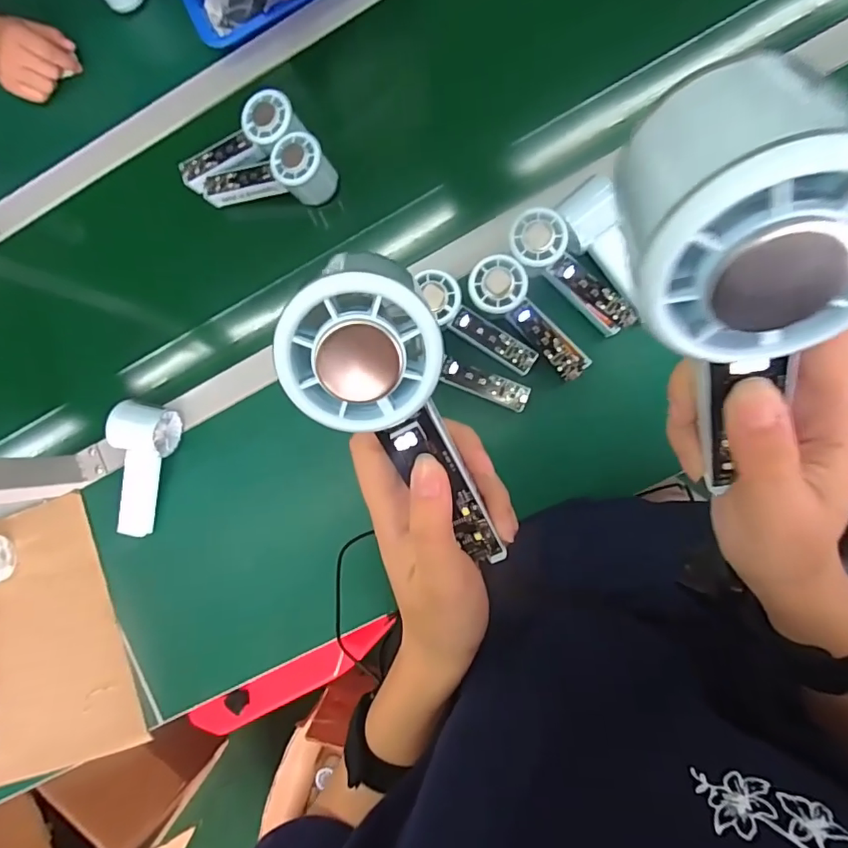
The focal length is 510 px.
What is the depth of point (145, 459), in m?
0.55
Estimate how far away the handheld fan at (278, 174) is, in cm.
56.5
